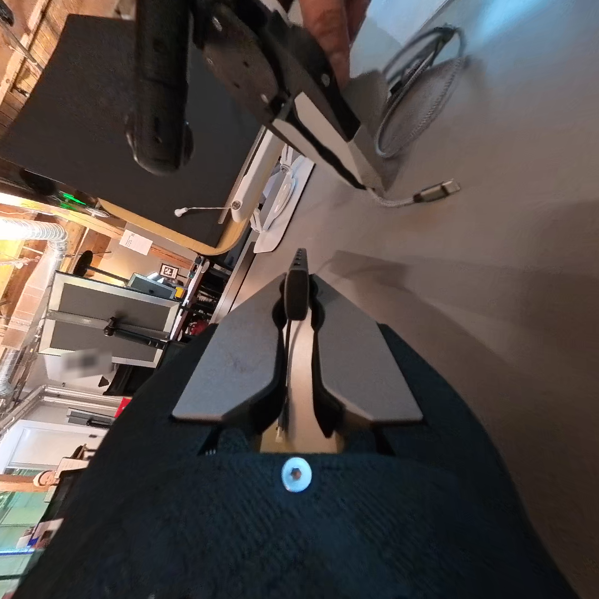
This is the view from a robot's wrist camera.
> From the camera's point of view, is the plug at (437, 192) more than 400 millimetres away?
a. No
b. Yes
a
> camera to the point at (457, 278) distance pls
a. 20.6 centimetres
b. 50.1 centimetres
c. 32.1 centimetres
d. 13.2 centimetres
d
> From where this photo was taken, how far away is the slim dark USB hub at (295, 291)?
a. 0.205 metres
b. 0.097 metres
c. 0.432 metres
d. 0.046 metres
b
